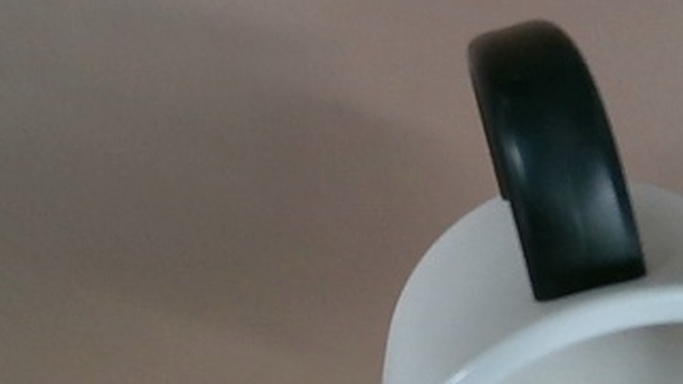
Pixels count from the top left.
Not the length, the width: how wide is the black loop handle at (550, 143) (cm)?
about 1.6 centimeters

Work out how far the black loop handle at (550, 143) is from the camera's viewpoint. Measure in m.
about 0.111 meters

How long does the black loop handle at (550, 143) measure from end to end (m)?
about 0.039 meters

